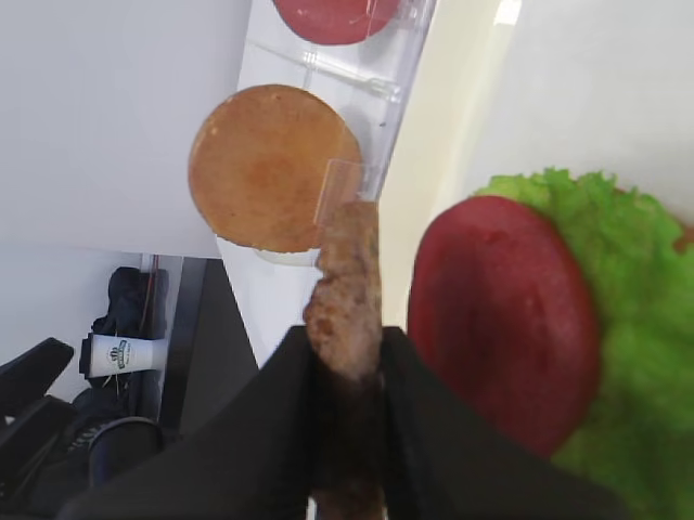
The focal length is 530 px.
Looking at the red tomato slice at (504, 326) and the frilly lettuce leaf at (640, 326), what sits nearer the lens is the frilly lettuce leaf.
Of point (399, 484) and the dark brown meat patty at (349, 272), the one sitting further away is the dark brown meat patty at (349, 272).
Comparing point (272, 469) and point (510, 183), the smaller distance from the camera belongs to point (272, 469).
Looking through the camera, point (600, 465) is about 132 mm away.
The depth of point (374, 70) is 316 mm.
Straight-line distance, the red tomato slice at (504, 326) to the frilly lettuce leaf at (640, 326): 37 mm.
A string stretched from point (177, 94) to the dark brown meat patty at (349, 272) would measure 693 mm.
